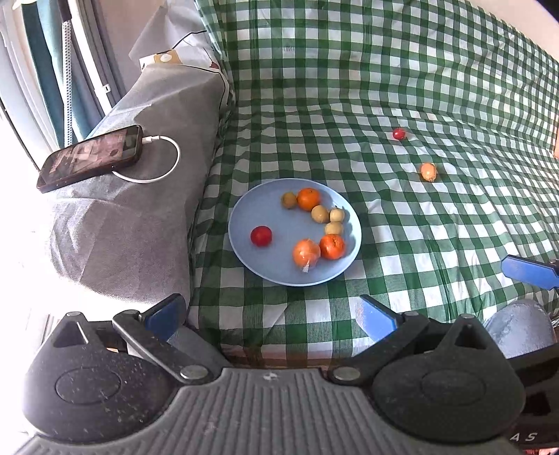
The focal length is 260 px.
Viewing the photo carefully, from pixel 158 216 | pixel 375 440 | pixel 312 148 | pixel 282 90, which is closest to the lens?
pixel 375 440

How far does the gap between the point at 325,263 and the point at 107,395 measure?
1.101 ft

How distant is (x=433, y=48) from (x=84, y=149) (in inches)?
34.03

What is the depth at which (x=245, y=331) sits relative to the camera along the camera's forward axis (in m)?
0.311

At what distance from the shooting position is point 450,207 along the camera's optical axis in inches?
17.00

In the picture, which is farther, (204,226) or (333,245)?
(204,226)

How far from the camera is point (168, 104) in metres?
0.350

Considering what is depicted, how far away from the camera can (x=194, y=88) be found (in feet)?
1.315

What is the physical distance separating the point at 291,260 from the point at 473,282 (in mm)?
315

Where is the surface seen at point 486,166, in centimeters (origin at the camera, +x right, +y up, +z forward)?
(56.7, 17.7, 50.0)

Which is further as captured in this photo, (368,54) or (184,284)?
(368,54)

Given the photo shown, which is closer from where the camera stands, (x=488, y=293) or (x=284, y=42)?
(x=488, y=293)

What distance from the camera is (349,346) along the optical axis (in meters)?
0.305

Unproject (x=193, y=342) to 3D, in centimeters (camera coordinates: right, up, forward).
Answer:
(-9.5, -13.0, 28.1)

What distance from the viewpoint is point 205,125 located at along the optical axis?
43.1 cm

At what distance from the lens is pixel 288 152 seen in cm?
51.4

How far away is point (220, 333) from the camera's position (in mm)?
310

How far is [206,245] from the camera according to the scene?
37.6 cm

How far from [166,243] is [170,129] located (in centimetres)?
17.8

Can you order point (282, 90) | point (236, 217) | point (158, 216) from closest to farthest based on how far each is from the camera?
point (158, 216) → point (236, 217) → point (282, 90)

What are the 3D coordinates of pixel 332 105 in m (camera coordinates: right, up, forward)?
(0.160, 0.342, 0.621)

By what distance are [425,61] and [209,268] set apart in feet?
2.558

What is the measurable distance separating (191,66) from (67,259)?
18.27 inches
